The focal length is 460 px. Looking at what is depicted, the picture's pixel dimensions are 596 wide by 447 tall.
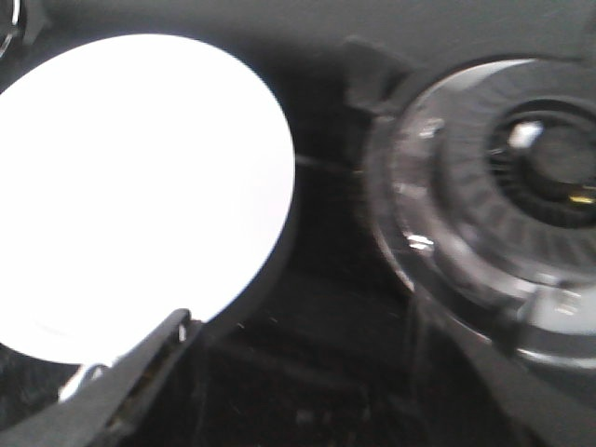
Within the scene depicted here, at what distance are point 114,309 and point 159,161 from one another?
0.082m

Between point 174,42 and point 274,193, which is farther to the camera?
point 174,42

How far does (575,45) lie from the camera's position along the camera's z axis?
27.9 centimetres

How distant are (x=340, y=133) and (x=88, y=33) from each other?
0.187 m

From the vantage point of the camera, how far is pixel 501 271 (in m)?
0.214

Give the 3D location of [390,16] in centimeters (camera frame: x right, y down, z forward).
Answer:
(6.2, -12.8, 30.0)

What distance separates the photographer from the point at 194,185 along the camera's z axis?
248 mm

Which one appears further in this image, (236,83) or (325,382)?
(236,83)

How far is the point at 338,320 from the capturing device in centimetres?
22.4

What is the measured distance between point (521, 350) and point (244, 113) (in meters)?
0.185

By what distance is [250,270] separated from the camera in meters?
0.217

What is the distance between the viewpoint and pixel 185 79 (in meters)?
0.277

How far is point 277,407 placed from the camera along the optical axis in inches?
8.30

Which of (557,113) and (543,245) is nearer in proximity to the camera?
(543,245)

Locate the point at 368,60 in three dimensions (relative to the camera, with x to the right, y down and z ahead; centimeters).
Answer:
(4.5, -9.4, 28.4)

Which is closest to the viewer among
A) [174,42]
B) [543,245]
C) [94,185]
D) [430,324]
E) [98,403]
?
[98,403]

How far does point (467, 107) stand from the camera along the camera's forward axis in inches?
9.04

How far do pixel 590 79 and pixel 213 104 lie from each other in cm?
19.9

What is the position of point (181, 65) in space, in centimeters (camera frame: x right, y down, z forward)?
(-6.9, -8.9, 27.9)

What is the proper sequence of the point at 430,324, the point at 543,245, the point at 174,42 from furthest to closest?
the point at 174,42 > the point at 543,245 > the point at 430,324

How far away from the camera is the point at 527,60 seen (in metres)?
0.239

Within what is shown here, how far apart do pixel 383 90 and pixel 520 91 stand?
0.075 meters

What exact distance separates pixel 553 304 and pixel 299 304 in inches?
4.58
